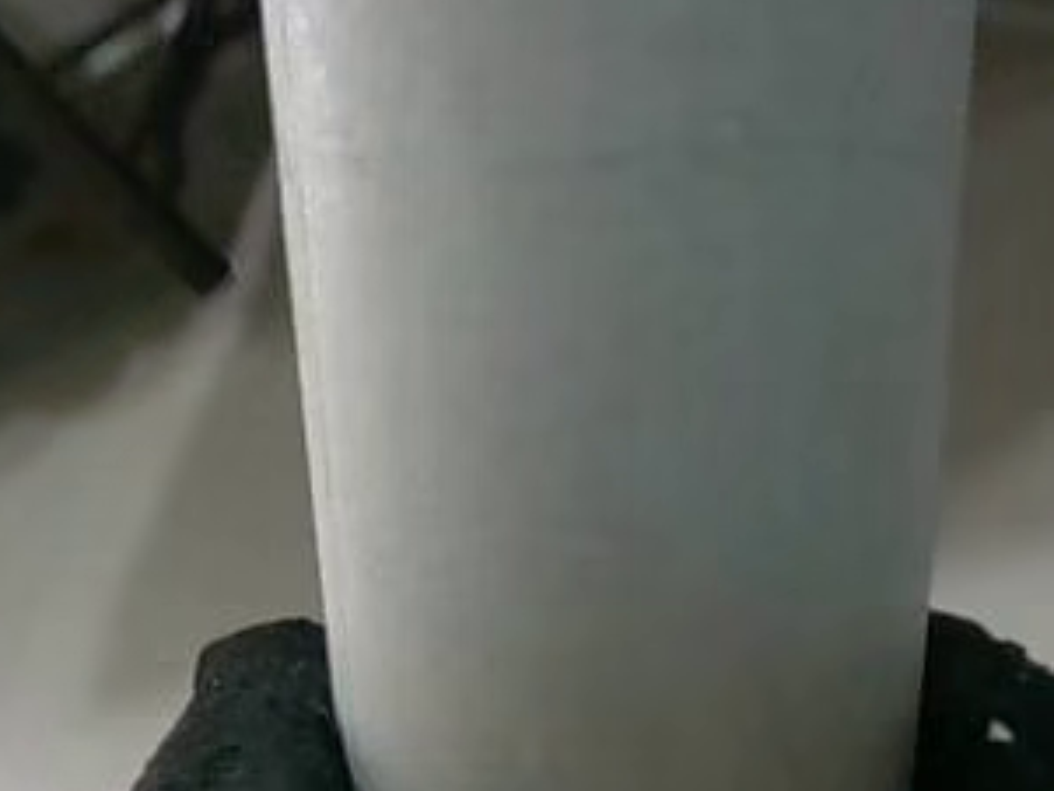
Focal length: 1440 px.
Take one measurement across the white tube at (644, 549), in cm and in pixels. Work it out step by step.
Actual size ≈ 3.0 cm
Edge pixels: (320, 549), (926, 549)
Apparent size = 926 - 320 = 606 px
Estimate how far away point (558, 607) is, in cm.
6.5
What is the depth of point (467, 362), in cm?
6.3
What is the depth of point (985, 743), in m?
0.074
